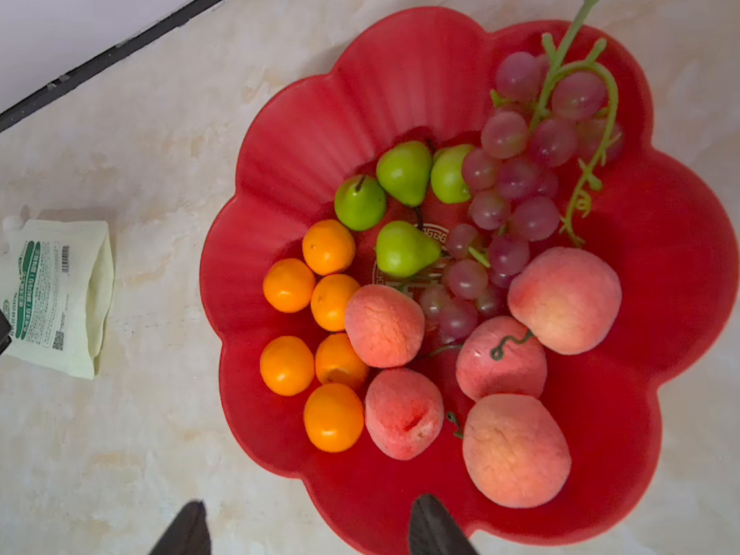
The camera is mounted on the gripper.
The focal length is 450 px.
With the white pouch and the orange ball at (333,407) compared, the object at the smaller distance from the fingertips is the orange ball.
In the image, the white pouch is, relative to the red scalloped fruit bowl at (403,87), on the left.
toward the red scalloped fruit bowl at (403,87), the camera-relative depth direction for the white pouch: closer
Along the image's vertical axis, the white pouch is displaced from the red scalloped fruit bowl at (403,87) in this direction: down.
